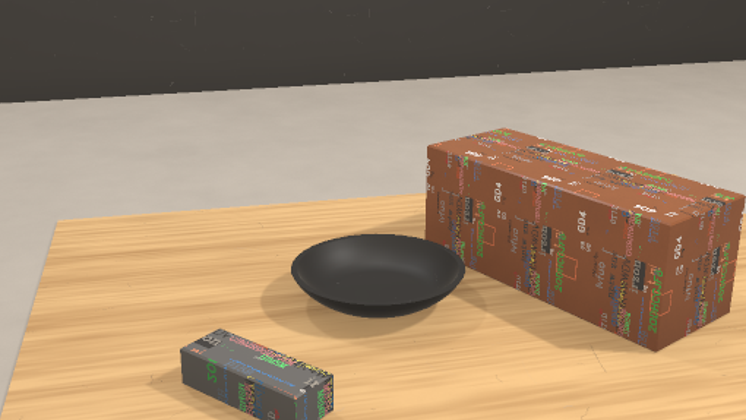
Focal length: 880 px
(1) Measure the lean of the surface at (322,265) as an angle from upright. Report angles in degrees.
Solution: 46°
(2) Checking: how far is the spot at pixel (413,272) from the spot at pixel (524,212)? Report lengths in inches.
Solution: 2.5 inches
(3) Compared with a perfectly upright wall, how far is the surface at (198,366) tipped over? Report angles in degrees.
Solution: 1°
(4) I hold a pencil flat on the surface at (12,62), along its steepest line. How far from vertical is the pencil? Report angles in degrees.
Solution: 0°
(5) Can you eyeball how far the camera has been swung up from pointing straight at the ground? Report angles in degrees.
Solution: 70°
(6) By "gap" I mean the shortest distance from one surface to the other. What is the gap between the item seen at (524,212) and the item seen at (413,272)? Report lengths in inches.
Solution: 0.7 inches
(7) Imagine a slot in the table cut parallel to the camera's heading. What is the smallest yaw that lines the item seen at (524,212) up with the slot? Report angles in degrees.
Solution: 39°
